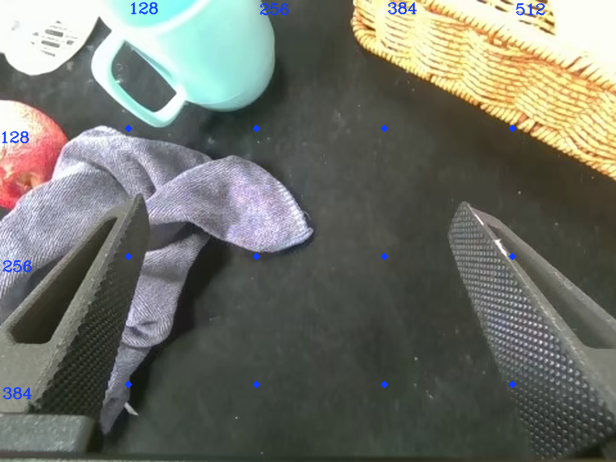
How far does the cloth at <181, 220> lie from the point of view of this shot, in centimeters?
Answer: The cloth at <181, 220> sits about 23.3 cm away.
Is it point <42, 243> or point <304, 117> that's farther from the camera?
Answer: Point <304, 117> is farther.
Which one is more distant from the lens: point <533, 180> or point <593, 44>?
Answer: It would be point <533, 180>.
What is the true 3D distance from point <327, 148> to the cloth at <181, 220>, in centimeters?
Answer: Looks like 9.9 cm.
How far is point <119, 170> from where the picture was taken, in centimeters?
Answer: Close to 24.3 cm.
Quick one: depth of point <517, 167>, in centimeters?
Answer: Somewhere near 23.6 cm.
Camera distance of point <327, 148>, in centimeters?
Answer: It's 26.1 cm away.
